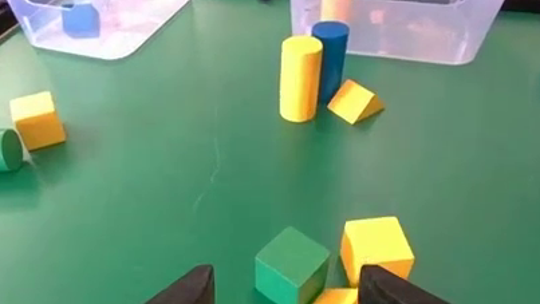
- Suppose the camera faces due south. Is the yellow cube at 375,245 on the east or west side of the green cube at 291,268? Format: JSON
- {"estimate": "west"}
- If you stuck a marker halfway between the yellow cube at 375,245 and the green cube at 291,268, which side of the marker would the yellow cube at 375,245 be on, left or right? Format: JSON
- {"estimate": "right"}
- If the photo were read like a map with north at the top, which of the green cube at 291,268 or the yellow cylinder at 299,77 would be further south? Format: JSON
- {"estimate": "the green cube"}
